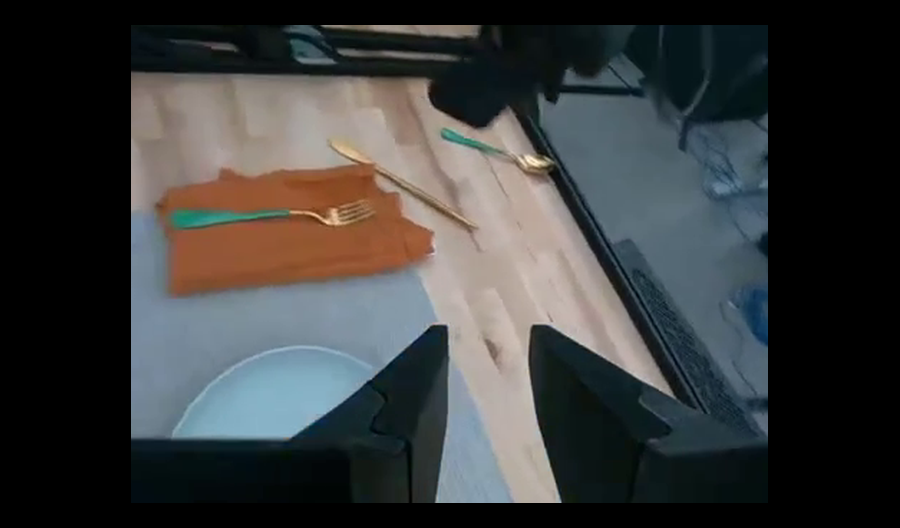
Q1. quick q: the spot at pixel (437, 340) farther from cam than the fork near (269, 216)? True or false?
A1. False

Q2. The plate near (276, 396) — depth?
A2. Approx. 40.1 centimeters

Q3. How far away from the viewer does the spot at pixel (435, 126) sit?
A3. Approx. 65.9 centimeters

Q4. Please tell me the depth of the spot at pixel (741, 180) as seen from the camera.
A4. Approx. 264.6 centimeters

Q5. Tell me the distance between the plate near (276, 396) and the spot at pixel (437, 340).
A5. Approx. 35.4 centimeters

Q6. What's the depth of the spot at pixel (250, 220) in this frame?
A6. Approx. 44.7 centimeters

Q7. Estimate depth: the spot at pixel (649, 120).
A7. Approx. 259.8 centimeters

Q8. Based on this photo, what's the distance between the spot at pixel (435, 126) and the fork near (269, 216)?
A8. Approx. 29.6 centimeters

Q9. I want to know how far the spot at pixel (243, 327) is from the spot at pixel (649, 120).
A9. Approx. 267.9 centimeters

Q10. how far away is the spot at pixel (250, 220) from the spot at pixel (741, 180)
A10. Approx. 290.7 centimeters

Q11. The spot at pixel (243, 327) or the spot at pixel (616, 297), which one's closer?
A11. The spot at pixel (243, 327)

